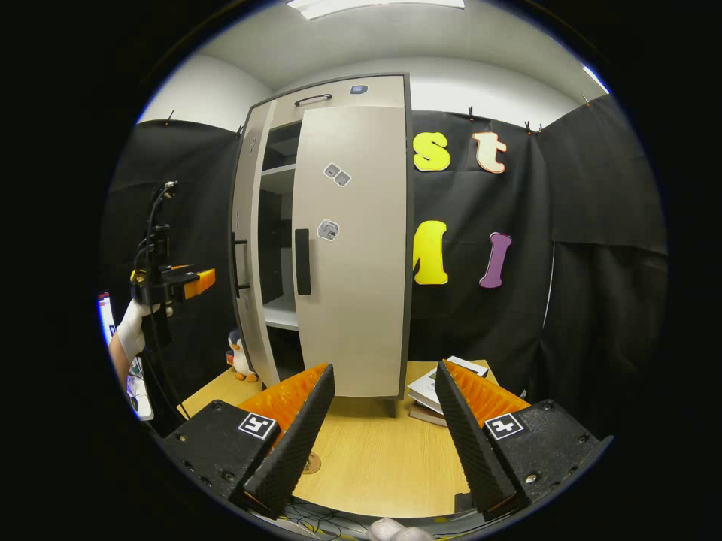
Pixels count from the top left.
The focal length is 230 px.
The range from the camera to the spot at (535,343) is 869 mm.
The range from the camera to the spot at (267,299) is 773 mm.
The range from the camera to the spot at (554,360) is 721 mm.
The range from the camera to the spot at (506,358) is 927 mm.
The range from the camera to the spot at (491,298) is 944 mm.
The range from the camera to the spot at (559,239) is 759 mm.
